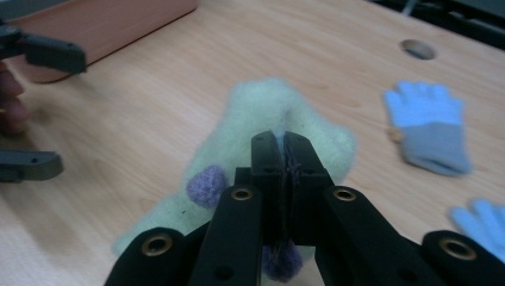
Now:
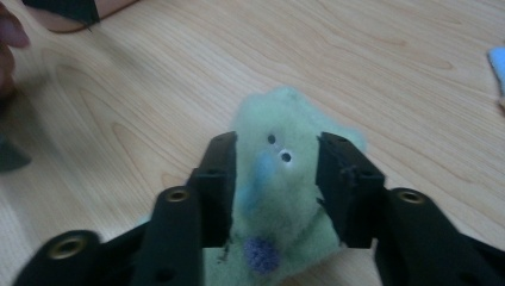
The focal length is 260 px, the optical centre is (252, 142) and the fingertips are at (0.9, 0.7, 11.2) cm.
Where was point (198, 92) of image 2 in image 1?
[166, 131]
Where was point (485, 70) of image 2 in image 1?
[380, 107]
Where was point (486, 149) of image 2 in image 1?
[381, 165]
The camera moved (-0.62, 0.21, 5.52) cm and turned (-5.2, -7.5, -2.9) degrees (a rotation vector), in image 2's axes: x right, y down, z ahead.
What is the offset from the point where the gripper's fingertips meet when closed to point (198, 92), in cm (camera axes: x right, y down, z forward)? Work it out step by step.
Match in image 1: (166, 131)
Lens distortion: small
Without the rotation = (166, 131) rotated by (5.2, 7.5, 2.9) degrees = (203, 105)
Disparity in y = 105 − 92 = 13 px
Pixels from centre = 105 − 142 = -37 px
Depth = (focal length × move down − pixels from centre × move ahead) ÷ disparity = (260 × 0.21 − (-37) × 5.52) ÷ 13 = (54.6 − (-204.24)) ÷ 13 = 258.84 ÷ 13 = 19.9 cm
Right of the camera = (x − centre x) × depth ÷ focal length = (198 − 252) × 19.9 ÷ 260 = -4.1 cm
Down from the camera = (y − centre y) × depth ÷ focal length = (92 − 142) × 19.9 ÷ 260 = -3.8 cm
Offset = (right, down, depth) − fingertips = (-4.1, -3.8, 19.9) − (0.9, 0.7, 11.2) = (-5.0, -4.5, 8.7) cm
Is that point where the fingertips would close? no
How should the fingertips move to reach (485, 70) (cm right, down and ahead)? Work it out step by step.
Match in image 1: (380, 107)
Lens distortion: small
Without the rotation = (380, 107) rotated by (5.2, 7.5, 2.9) degrees = (431, 87)
Disparity in x = 431 − 485 = -54 px
Pixels from centre = 431 − 252 = 179 px
Depth = (focal length × move right − pixels from centre × move ahead) ÷ disparity = (260 × (-0.62) − 179 × 5.52) ÷ (-54) = (-161.2 − 988.08) ÷ (-54) = -1149.28 ÷ (-54) = 21.3 cm
Right of the camera ≈ 19.3 cm
Down from the camera ≈ -5.9 cm
Offset = (right, down, depth) − fingertips = (19.3, -5.9, 21.3) − (0.9, 0.7, 11.2) = (18.4, -6.6, 10.1) cm
Is that point where the fingertips would close? no
